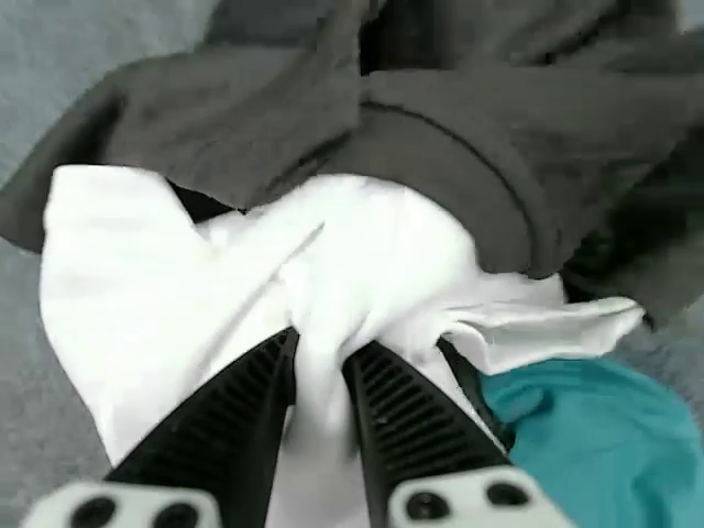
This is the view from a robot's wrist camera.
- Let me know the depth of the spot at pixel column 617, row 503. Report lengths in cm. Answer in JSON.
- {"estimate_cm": 19.4}
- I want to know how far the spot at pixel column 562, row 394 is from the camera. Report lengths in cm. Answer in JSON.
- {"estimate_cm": 20.2}
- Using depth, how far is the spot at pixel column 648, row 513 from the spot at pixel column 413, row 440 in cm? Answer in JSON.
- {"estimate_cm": 16.5}
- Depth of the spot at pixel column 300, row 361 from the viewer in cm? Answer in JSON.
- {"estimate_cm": 12.1}
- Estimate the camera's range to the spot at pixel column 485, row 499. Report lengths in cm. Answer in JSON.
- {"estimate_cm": 7.2}
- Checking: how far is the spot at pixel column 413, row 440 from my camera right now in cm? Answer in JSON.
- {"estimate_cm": 8.8}
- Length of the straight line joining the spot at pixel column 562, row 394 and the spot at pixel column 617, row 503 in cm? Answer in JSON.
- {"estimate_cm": 4.5}
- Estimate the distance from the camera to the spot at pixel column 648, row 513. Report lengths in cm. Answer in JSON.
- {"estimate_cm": 19.4}
